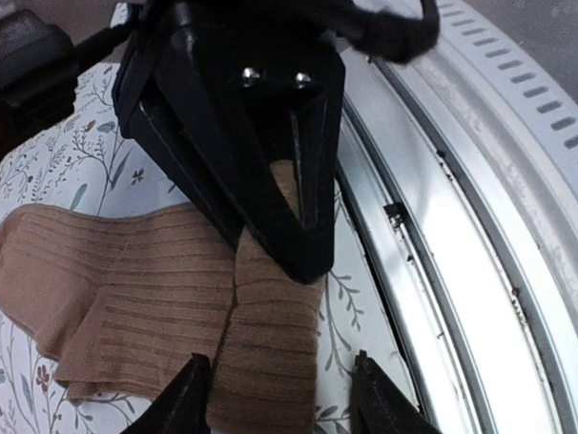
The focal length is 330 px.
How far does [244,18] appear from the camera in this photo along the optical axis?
0.272 ft

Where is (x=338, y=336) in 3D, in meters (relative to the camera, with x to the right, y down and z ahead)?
(0.017, 0.041, 0.106)

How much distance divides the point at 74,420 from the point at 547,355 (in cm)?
20.5

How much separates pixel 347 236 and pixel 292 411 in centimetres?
6.6

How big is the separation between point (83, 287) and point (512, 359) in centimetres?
19.1

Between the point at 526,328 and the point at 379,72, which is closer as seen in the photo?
the point at 526,328

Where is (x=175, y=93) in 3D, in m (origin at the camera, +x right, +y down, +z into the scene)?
(-0.031, -0.034, 0.081)

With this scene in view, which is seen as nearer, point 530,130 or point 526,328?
point 526,328

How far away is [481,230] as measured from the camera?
0.107 meters

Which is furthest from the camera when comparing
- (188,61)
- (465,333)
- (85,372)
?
(85,372)

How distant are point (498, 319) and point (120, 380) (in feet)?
0.482

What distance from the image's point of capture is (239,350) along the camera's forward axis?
86mm

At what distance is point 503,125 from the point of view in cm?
11.9

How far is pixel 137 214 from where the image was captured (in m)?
0.159

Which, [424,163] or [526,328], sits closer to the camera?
[526,328]

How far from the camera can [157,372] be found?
4.41 inches

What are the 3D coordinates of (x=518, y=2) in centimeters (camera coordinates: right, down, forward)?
(15.8, -14.4, 14.9)

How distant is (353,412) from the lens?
0.093 meters

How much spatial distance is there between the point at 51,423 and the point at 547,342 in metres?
0.229

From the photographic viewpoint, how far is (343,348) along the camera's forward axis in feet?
0.341

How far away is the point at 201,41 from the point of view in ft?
0.239

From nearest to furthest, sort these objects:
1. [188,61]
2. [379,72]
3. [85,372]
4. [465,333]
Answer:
[188,61] < [465,333] < [85,372] < [379,72]
